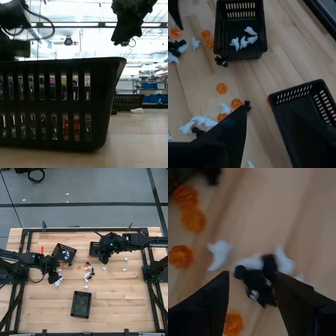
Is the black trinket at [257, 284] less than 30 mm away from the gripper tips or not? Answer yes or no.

no

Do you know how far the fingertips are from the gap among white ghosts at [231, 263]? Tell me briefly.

Looks like 52 mm.

